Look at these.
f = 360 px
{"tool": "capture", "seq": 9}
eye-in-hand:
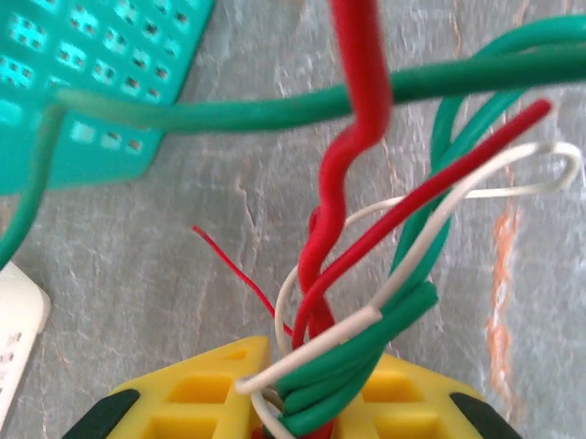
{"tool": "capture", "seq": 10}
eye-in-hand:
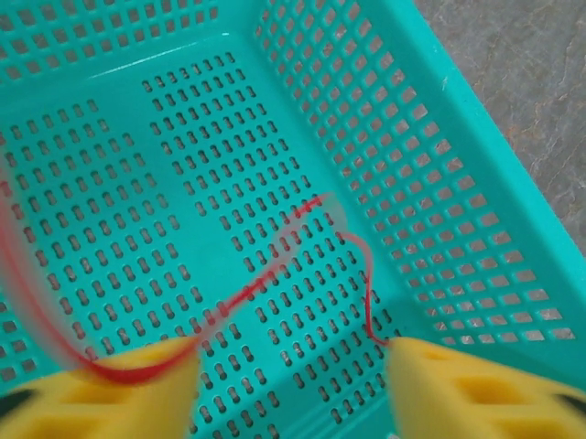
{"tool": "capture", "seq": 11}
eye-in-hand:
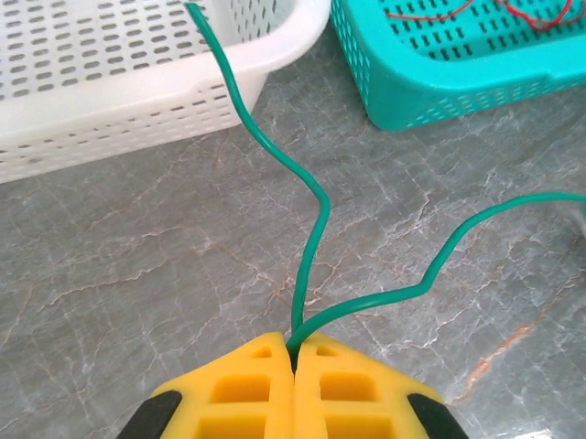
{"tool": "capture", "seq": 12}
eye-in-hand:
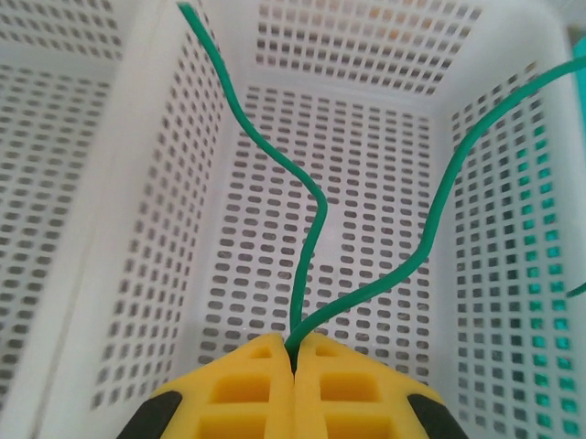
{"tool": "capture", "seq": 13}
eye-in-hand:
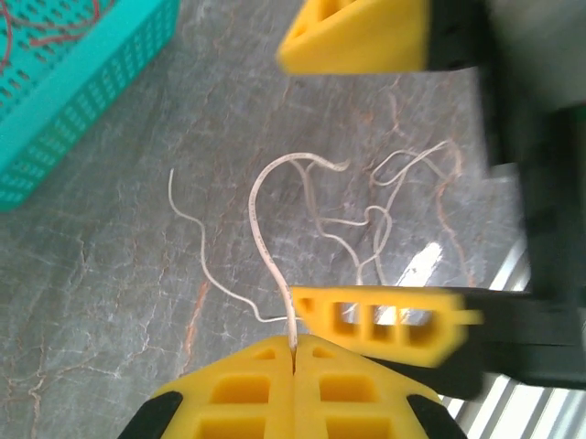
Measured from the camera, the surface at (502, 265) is 30.1 centimeters away.
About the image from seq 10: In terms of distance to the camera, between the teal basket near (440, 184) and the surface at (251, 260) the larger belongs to the surface at (251, 260).
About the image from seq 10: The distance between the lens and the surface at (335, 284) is 23.5 centimeters.
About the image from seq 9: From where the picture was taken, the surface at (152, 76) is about 13.8 centimeters away.
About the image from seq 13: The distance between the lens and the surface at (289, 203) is 28.4 centimeters.
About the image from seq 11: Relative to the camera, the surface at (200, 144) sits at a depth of 23.5 centimeters.
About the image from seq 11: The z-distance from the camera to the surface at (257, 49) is 13.1 centimeters.
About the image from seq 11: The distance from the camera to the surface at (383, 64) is 13.1 centimeters.
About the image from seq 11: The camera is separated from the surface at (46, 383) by 19.5 centimeters.
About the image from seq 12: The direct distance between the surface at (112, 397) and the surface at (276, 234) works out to 15.3 centimeters.
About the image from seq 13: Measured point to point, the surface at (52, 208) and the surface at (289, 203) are 17.4 centimeters apart.
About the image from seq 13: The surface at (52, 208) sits 25.9 centimeters from the camera.
